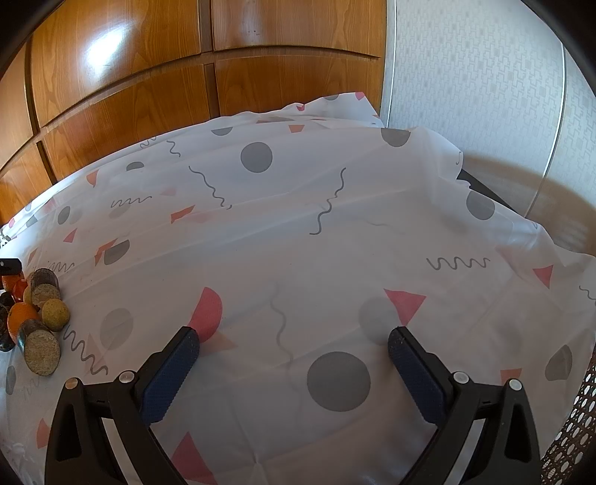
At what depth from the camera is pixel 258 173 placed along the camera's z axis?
20.6 cm

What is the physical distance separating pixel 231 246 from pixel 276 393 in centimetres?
10.2

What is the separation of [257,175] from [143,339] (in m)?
0.170

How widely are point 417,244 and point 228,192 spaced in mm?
174

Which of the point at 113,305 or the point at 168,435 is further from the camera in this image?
the point at 113,305

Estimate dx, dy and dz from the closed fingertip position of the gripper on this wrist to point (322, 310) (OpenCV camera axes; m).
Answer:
(0.015, -0.009, -0.007)

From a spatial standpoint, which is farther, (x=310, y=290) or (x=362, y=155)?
(x=362, y=155)

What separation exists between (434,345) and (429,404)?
0.050 meters

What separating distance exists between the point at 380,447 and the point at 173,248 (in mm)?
180

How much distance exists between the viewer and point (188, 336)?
9.6 cm

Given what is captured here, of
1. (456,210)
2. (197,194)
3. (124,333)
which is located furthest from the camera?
(197,194)

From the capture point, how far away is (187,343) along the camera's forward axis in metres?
0.094

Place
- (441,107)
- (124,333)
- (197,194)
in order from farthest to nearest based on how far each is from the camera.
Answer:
1. (441,107)
2. (197,194)
3. (124,333)

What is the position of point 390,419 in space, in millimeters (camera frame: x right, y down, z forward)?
(45, 73, 79)

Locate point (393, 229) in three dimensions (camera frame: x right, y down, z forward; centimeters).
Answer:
(7.9, -2.4, 16.6)

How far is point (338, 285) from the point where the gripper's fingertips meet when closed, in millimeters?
34

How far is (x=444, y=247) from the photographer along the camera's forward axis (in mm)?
154

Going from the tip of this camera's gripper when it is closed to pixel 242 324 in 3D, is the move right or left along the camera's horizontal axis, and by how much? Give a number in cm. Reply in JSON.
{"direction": "left", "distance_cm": 2.8}

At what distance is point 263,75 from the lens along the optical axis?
32.3 cm

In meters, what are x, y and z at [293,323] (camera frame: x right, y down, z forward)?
(0.000, 0.033, 0.117)

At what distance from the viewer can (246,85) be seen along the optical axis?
0.330 m

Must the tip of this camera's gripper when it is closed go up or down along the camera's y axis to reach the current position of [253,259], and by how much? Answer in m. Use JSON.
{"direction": "up", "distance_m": 0.037}

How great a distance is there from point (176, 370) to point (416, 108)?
22.19 inches

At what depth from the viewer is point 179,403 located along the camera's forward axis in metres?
0.084

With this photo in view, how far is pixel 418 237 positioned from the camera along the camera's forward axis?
0.161 meters

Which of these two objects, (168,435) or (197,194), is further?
(197,194)

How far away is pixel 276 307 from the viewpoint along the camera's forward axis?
12.4 cm
